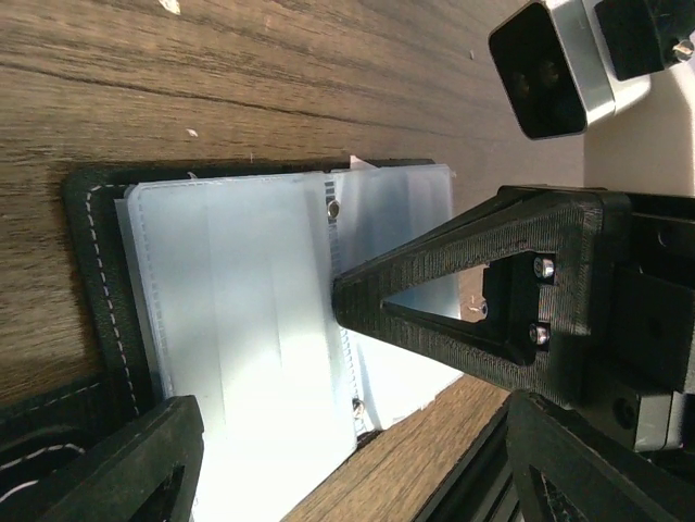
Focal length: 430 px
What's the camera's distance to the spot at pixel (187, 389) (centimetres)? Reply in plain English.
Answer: The picture puts the spot at pixel (187, 389) at a depth of 9.7 cm.
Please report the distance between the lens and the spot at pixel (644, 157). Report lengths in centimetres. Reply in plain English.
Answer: The distance from the camera to the spot at pixel (644, 157) is 13.5 cm.
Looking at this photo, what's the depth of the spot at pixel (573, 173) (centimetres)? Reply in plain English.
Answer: The distance from the camera to the spot at pixel (573, 173) is 46.8 cm.
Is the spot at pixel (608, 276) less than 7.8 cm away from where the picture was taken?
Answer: no
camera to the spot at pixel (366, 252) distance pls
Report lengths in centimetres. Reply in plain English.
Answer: The spot at pixel (366, 252) has a depth from the camera of 15.2 cm.
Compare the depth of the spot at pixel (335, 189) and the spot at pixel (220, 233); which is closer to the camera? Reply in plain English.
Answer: Checking the spot at pixel (335, 189) against the spot at pixel (220, 233), the one with less depth is the spot at pixel (220, 233).
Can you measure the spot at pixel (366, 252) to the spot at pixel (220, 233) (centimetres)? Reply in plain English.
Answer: The estimated distance from the spot at pixel (220, 233) to the spot at pixel (366, 252) is 6.1 cm.
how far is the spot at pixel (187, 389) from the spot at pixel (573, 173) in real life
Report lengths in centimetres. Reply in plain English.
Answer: The vector from the spot at pixel (573, 173) to the spot at pixel (187, 389) has a length of 48.5 cm.
